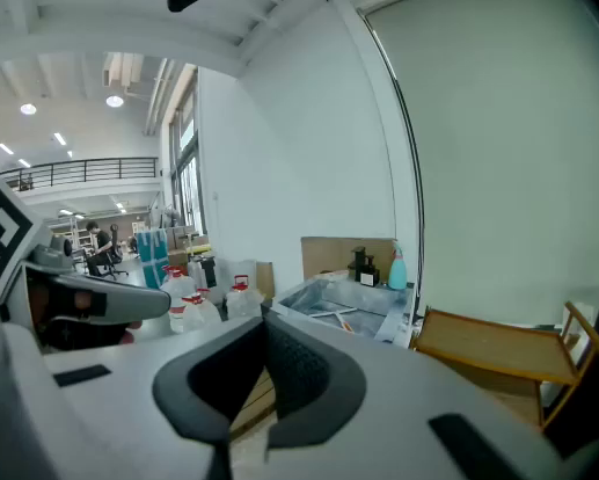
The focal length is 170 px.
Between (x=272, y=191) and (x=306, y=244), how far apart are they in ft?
1.618

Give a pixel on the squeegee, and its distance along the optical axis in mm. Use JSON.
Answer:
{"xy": [340, 317], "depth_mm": 753}

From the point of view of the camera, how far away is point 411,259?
0.798m

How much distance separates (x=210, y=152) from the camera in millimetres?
1891

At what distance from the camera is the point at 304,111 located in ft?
3.330

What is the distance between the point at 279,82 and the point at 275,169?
2.326ft

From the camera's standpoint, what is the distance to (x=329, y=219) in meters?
1.066

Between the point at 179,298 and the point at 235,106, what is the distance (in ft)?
6.197

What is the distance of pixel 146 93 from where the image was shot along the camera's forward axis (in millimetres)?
2680

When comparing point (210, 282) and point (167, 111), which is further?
point (167, 111)

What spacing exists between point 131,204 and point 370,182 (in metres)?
6.302

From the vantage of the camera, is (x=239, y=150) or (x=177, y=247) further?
(x=177, y=247)

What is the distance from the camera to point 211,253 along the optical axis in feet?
6.970

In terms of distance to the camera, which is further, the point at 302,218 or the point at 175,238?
the point at 175,238

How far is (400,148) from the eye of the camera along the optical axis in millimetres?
737

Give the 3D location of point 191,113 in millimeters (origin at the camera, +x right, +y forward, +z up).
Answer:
(-2192, 2745, 2719)

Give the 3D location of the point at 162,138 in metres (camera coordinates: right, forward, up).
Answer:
(-3.772, 3.576, 2.907)

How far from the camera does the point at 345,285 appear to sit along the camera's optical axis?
0.874 meters
